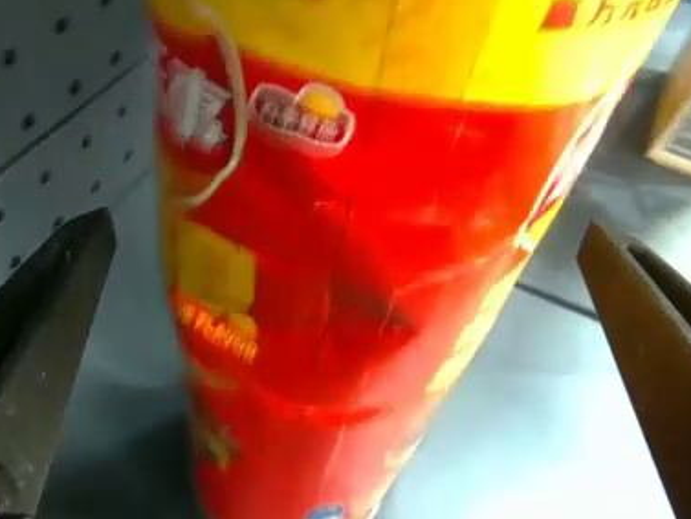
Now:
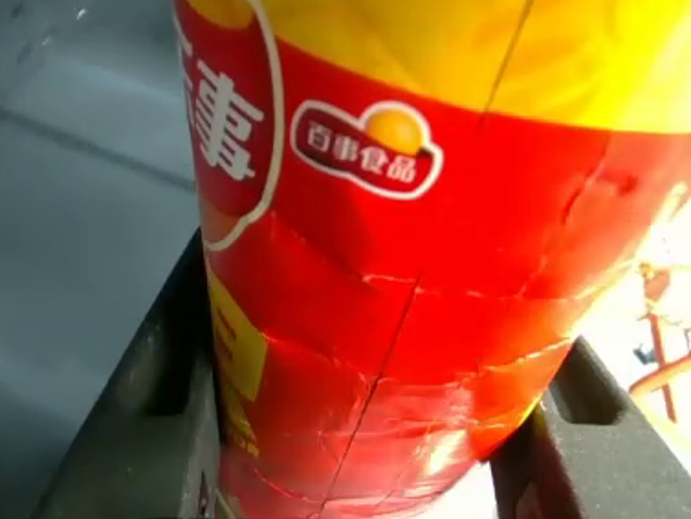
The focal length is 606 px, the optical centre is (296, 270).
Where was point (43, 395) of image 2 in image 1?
hidden
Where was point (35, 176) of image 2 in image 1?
hidden
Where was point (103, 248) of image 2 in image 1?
hidden
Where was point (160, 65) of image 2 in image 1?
hidden
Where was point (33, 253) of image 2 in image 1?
hidden
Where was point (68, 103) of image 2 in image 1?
hidden
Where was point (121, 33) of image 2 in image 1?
hidden
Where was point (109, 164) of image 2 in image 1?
hidden
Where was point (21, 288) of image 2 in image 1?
hidden
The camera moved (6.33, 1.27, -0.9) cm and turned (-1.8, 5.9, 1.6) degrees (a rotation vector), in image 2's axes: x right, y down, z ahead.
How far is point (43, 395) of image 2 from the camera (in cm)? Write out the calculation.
In image 1: hidden, so can't triangulate
Estimated depth ≈ 21.4 cm
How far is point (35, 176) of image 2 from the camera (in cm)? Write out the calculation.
In image 1: hidden, so can't triangulate
Estimated depth ≈ 27.4 cm
